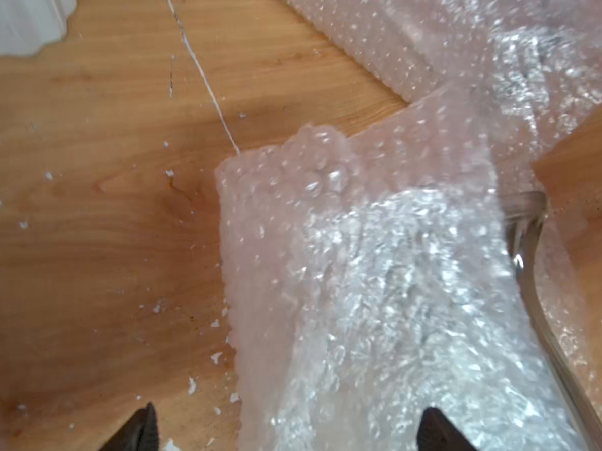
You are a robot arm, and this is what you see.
[INFO] depth reading for the surface at (494,107): 0.207m
[INFO] the surface at (593,9) z distance from camera: 0.198m
[INFO] distance from camera to the surface at (105,221): 0.189m
[INFO] further back: the surface at (407,16) or the surface at (84,422): the surface at (407,16)
[INFO] camera depth of the surface at (506,132): 0.211m
[INFO] distance from camera to the surface at (212,148): 0.220m
